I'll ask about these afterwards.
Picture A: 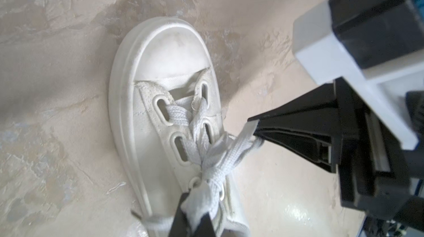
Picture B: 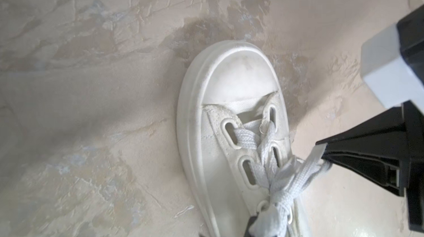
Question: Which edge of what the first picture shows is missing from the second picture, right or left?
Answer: right

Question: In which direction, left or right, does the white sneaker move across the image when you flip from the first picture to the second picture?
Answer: right

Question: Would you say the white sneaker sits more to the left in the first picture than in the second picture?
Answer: yes

